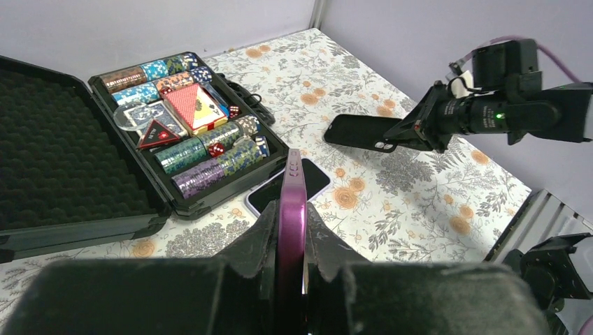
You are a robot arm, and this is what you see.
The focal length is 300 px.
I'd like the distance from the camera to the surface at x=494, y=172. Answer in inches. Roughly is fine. 26
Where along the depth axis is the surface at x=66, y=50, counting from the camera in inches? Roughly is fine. 21
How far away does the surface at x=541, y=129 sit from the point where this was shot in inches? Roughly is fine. 14
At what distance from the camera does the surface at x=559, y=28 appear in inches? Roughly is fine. 21
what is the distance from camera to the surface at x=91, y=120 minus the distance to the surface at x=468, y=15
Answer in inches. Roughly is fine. -6
